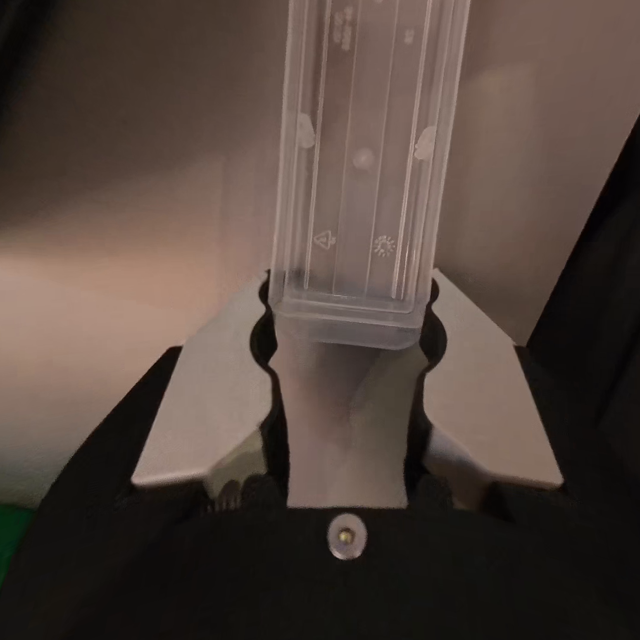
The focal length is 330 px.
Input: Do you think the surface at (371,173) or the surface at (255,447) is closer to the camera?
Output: the surface at (255,447)
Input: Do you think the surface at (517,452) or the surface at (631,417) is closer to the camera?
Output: the surface at (517,452)
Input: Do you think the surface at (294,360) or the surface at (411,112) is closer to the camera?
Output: the surface at (411,112)
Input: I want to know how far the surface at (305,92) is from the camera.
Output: around 0.133 m
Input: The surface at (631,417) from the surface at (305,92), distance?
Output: around 0.224 m
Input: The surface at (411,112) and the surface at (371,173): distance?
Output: around 0.029 m
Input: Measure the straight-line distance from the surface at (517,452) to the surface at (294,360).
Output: around 0.117 m
